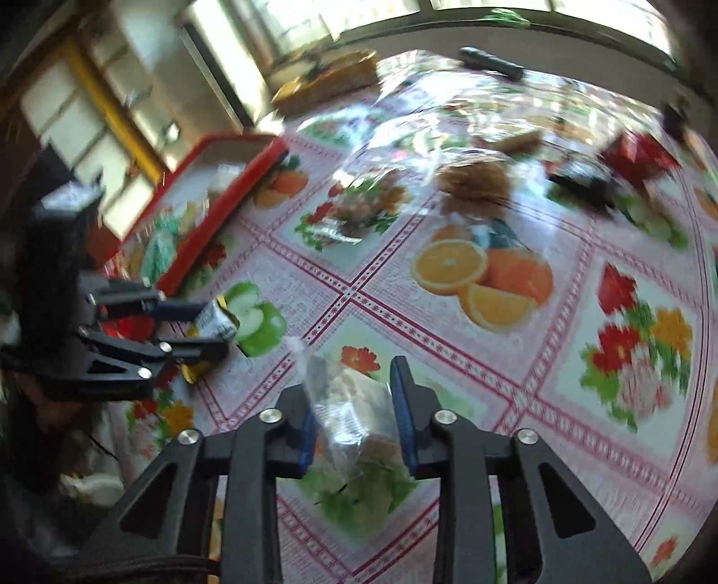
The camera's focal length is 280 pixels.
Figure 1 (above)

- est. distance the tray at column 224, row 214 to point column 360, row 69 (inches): 12
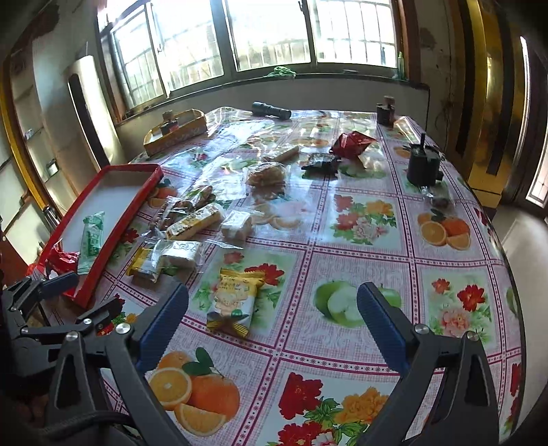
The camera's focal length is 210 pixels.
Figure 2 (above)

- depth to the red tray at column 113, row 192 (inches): 14
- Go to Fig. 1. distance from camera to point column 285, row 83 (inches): 60
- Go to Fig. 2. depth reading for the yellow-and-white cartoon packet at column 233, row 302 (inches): 7
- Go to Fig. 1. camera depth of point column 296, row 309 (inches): 7
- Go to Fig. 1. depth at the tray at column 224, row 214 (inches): 10
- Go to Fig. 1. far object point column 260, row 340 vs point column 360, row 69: point column 360, row 69
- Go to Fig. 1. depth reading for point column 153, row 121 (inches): 51
